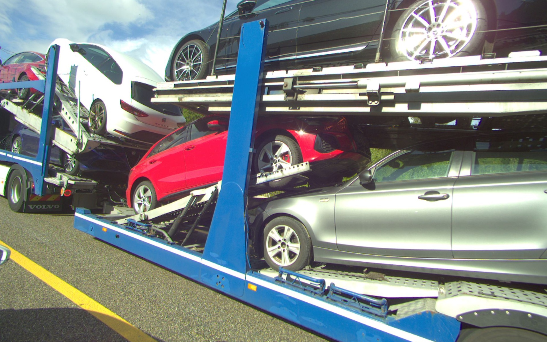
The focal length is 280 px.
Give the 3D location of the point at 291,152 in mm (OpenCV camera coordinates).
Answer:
(194, -287, 3250)

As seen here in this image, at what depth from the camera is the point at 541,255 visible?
209 centimetres

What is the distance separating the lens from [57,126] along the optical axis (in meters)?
5.77

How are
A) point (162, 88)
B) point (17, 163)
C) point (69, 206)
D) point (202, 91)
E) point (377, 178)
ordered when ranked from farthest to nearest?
point (69, 206)
point (17, 163)
point (162, 88)
point (202, 91)
point (377, 178)

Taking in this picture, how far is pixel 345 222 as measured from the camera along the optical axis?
2823 millimetres

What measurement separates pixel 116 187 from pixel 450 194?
623 centimetres

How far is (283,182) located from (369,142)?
3.73ft

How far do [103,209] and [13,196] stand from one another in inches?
77.4

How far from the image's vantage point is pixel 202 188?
13.1ft

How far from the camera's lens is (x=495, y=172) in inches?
89.0

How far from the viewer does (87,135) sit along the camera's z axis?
202 inches

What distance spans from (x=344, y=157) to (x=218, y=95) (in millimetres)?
1728

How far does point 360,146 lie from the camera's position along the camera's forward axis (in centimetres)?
317

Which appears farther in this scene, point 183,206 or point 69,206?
point 69,206

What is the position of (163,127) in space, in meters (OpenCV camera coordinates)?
(-2.23, -0.99, 5.66)

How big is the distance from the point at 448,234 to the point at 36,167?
736 centimetres

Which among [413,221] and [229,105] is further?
[229,105]

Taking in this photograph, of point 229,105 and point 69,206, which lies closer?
point 229,105

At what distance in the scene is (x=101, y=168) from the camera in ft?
18.7

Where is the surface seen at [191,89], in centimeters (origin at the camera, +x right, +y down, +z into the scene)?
(-112, -116, 380)

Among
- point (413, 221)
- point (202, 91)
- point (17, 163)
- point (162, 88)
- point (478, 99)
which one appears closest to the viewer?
point (478, 99)

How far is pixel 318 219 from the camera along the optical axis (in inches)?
116

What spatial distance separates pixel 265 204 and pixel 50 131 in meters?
5.12
